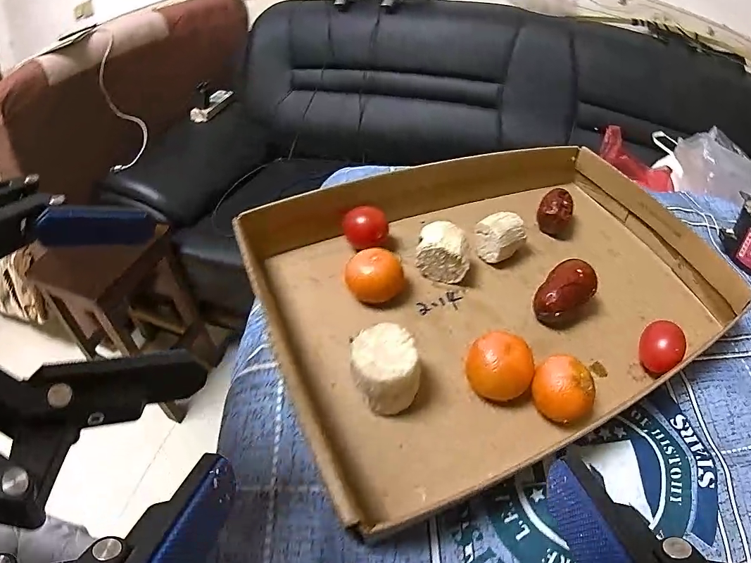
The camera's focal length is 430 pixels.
Estimate the orange at pixel (x=500, y=361)'s real width, not how big it looks in the image. In cm, please. Answer: 3.3 cm
I want to know how far the cardboard tray at pixel (x=390, y=472) is from the camera. In cm, please. Answer: 18.7 cm
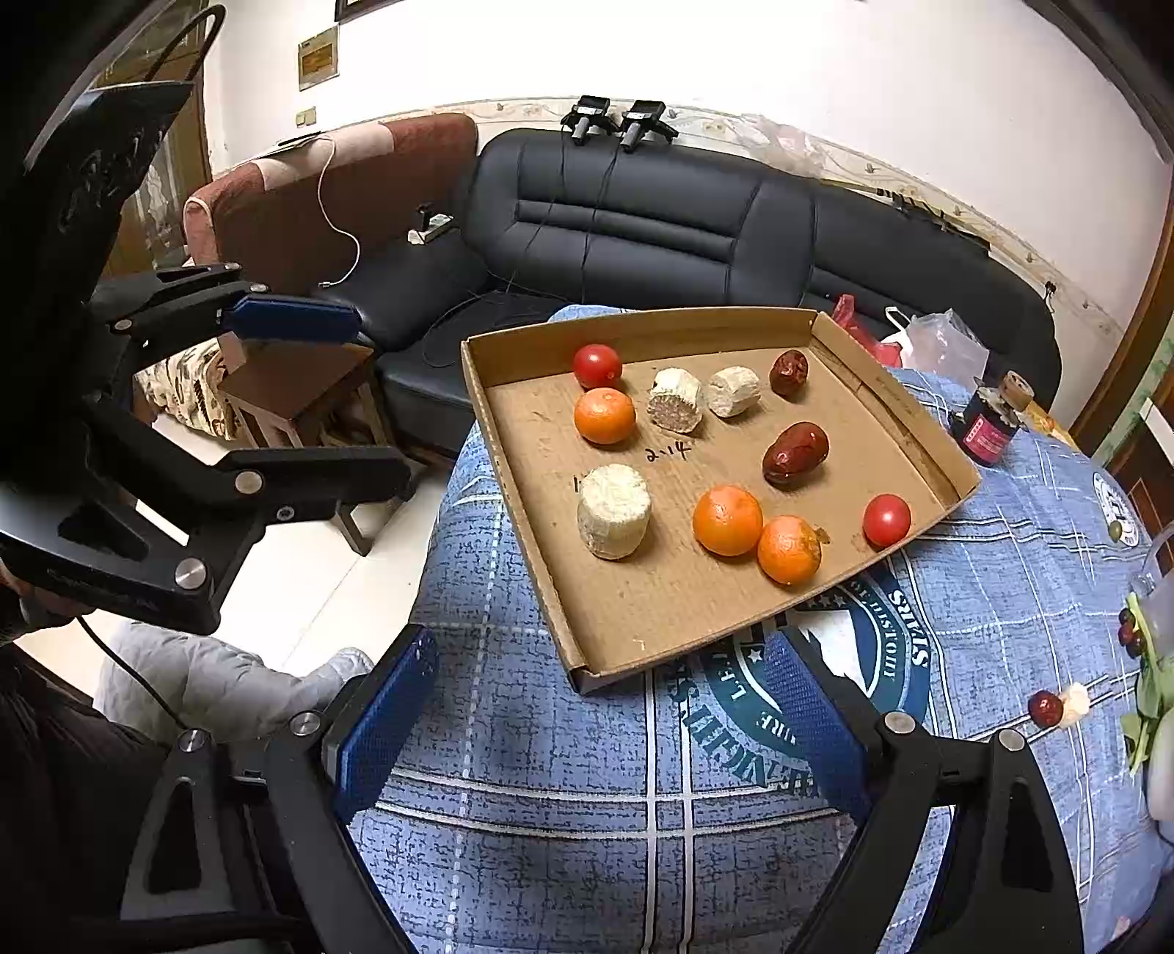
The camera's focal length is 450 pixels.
I want to know how far the cardboard tray at pixel (x=621, y=617) is from the camera. In cm, please. Answer: 19.1 cm
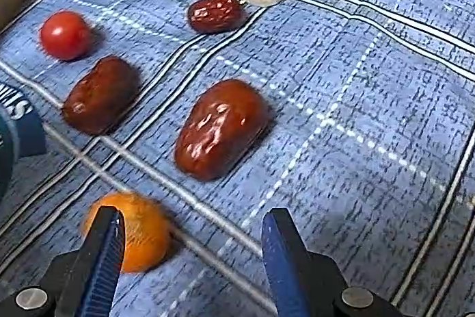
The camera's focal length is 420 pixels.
I want to know how far the red tomato at pixel (x=63, y=35) is from the camera. In cm, please. Answer: 23.3 cm
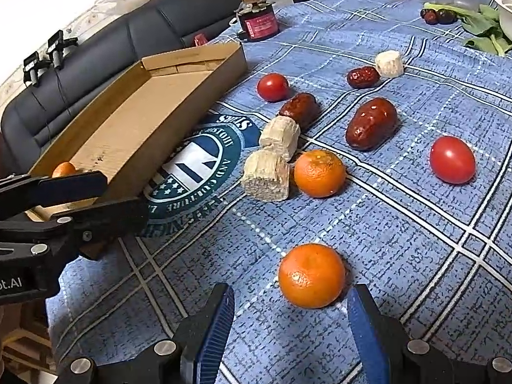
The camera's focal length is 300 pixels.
I want to know how far the small orange at pixel (x=319, y=172) is from the camera. In cm, please. Answer: 18.4 cm
